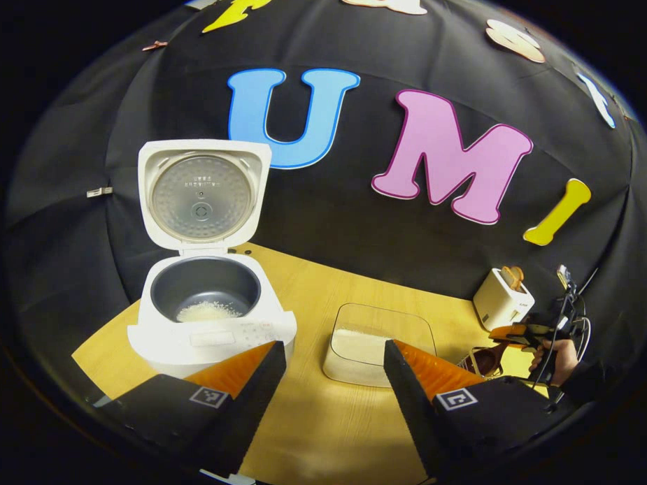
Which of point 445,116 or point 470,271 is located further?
point 470,271

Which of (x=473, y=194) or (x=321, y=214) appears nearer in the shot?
(x=473, y=194)

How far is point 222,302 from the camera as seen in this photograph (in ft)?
1.465

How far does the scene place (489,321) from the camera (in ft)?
1.688

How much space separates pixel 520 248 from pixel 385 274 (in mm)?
459

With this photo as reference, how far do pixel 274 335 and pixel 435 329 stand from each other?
50.0cm

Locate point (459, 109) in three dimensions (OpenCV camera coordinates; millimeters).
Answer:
(286, -333, 337)

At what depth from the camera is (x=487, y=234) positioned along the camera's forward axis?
0.498 meters

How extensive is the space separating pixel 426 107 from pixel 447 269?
52.1 centimetres

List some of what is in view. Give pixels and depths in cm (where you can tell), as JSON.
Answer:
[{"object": "clear rice container", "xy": [376, 342]}, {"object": "white rice cooker", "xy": [208, 323], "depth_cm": 23.6}, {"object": "spoon", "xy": [486, 358]}, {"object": "toaster", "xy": [502, 299], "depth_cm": 48.1}]

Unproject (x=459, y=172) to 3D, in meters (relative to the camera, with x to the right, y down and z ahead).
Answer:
(0.311, -0.186, 0.428)

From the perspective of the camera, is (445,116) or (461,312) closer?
(445,116)

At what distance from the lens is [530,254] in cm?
48.8

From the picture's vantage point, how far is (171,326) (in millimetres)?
209

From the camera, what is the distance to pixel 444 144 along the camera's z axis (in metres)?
0.399

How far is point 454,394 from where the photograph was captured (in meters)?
0.057

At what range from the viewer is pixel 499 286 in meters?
0.512

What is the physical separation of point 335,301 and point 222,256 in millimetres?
333
